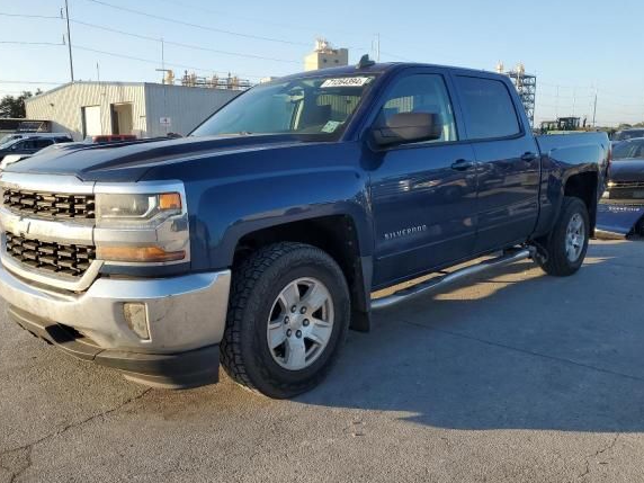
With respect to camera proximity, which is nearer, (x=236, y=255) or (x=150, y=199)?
(x=150, y=199)

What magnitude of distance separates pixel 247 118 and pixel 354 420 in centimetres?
240

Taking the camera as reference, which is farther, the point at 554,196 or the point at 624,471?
the point at 554,196

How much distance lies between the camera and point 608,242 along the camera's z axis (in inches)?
345

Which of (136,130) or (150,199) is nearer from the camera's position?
(150,199)

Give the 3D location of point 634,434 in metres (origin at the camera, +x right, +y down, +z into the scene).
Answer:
(1.58, 0.97, 3.10)

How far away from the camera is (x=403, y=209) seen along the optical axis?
156 inches

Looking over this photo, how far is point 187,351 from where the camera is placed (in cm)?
288

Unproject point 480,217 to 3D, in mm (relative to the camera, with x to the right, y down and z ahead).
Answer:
(1233, -185, 4751)

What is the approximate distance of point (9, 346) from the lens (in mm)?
4235

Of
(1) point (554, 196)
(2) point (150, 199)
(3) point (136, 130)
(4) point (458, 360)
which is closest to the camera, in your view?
(2) point (150, 199)

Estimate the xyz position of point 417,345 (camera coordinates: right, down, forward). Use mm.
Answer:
(679, 739, 4343)

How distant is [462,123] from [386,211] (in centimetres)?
130

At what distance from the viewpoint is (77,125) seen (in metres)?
43.9

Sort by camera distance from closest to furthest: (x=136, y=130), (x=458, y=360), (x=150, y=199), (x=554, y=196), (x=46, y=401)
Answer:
1. (x=150, y=199)
2. (x=46, y=401)
3. (x=458, y=360)
4. (x=554, y=196)
5. (x=136, y=130)

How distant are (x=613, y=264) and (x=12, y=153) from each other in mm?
25270

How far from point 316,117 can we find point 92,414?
228cm

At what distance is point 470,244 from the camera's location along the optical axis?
188 inches

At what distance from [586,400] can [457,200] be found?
1629 mm

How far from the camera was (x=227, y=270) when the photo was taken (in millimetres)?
2938

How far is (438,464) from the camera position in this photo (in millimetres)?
2795

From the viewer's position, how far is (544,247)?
20.6 feet

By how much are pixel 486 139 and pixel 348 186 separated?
6.12ft
